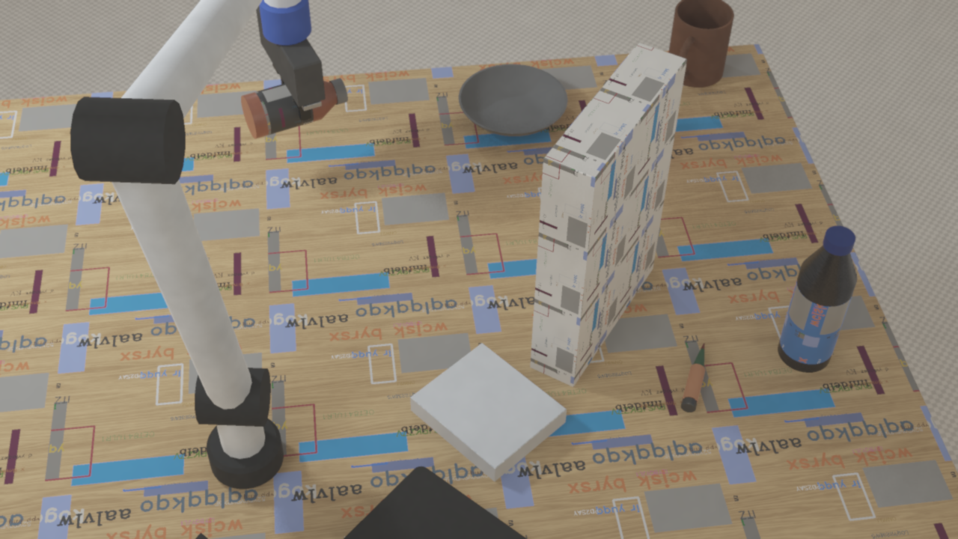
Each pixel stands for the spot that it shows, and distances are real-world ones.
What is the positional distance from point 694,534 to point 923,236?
1.48 meters

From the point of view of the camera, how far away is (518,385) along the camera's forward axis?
1.33m

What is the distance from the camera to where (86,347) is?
1.39 m

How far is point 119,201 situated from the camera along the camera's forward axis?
1.55 meters

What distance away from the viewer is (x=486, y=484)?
50.11 inches

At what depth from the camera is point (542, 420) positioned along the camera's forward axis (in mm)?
1298

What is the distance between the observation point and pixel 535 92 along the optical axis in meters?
1.69

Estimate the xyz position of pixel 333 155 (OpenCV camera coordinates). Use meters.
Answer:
(-0.186, -0.146, 1.609)

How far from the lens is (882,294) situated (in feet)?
7.88

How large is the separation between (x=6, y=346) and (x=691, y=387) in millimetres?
751

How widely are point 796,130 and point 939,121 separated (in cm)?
125.8

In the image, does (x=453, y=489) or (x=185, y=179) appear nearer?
(x=453, y=489)

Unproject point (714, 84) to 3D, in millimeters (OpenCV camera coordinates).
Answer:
(321, -253, 1714)

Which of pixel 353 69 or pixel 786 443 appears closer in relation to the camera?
pixel 786 443

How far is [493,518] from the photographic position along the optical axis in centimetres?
123.2

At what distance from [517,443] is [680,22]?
0.67 m

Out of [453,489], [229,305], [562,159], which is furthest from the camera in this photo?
[229,305]

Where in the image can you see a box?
[603, 210]
